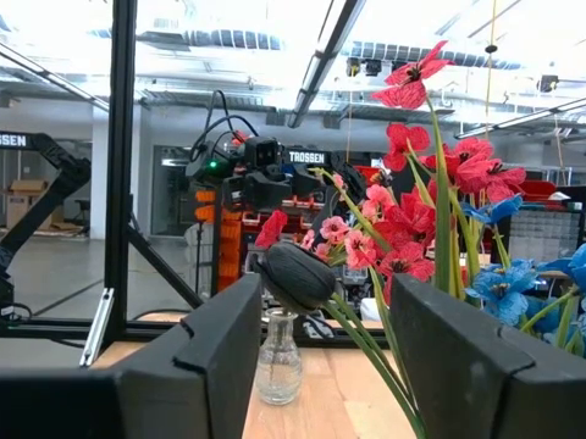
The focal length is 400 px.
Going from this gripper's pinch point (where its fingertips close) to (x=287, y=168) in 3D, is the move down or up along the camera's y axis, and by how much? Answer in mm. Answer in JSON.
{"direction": "up", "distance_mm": 106}

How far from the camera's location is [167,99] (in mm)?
5155

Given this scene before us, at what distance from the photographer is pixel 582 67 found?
13.402 feet

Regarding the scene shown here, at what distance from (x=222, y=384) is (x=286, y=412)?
0.551 meters

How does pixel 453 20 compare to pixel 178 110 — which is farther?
pixel 178 110

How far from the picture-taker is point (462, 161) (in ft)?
0.688

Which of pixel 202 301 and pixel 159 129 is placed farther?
pixel 159 129

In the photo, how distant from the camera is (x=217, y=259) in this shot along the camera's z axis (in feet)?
8.330

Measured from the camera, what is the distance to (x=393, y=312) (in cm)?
10.2

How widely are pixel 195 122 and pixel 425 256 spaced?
5360 millimetres

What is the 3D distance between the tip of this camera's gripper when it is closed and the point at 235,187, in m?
0.524

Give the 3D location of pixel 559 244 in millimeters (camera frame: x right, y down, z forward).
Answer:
(1625, 153, 2423)

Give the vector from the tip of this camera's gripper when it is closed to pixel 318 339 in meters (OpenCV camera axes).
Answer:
(0.043, 0.229, 0.707)

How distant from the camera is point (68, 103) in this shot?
17.029ft

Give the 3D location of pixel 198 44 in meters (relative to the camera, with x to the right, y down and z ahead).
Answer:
(-0.880, -1.628, 3.654)

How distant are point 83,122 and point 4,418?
5985 millimetres

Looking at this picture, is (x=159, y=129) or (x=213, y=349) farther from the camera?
(x=159, y=129)

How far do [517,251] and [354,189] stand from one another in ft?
6.688

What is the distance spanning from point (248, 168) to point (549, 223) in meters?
2.420

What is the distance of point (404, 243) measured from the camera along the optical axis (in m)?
0.189

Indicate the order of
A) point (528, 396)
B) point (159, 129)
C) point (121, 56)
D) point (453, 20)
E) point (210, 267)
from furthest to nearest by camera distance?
1. point (159, 129)
2. point (453, 20)
3. point (210, 267)
4. point (121, 56)
5. point (528, 396)

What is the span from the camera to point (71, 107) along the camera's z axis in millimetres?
5187

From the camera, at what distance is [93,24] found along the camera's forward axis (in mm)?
3667

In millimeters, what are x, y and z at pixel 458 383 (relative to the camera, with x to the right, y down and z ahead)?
(30, 29, 71)

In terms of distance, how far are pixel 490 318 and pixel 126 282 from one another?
31.77 inches

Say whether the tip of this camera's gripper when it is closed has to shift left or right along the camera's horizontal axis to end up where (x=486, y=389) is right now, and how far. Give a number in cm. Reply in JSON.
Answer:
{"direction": "right", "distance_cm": 2.2}

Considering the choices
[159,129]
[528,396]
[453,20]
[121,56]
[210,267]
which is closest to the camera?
[528,396]
